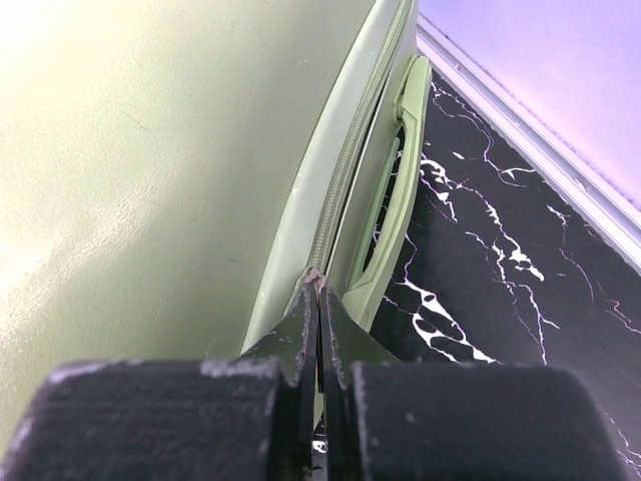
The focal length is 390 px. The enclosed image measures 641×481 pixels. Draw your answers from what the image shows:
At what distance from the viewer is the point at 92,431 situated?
0.030 m

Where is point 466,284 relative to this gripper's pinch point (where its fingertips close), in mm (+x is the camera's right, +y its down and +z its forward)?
(98, 7, 118)

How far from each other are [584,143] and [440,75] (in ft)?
0.442

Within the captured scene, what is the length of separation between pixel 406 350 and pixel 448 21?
0.340 meters

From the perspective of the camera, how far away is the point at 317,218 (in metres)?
0.143

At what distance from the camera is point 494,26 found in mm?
346

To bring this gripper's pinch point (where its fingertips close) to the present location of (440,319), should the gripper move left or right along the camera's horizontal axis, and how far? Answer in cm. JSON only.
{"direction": "right", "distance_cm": 7.9}

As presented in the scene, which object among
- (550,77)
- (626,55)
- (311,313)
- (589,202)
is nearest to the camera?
(311,313)

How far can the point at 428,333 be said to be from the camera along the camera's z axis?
0.260m

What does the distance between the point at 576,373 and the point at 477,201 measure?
27.8 cm

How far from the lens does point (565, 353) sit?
23.3 centimetres

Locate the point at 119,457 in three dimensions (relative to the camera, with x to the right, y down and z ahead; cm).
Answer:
(-1.5, 1.6, 2.9)

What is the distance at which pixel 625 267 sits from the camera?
0.802 ft

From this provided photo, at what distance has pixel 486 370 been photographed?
0.033m

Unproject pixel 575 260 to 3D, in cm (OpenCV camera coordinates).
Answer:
(16.4, 1.0, 25.4)

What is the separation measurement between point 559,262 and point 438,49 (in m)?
0.276

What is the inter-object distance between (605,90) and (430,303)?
0.642ft

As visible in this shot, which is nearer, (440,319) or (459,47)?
(440,319)

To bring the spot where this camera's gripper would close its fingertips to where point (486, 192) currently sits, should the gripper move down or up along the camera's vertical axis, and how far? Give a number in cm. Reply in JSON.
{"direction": "up", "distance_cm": 5.8}

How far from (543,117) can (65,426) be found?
1.284 ft

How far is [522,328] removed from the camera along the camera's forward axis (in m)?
0.245

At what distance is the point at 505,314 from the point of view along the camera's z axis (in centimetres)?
25.2

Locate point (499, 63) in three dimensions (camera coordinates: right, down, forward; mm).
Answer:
(163, -169, 362)

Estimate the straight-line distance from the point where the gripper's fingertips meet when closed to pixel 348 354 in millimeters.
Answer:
67

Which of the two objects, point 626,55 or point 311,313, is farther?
point 626,55

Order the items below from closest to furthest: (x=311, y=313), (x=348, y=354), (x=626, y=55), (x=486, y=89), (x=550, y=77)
(x=348, y=354), (x=311, y=313), (x=626, y=55), (x=550, y=77), (x=486, y=89)

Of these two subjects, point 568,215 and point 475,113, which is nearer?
point 568,215
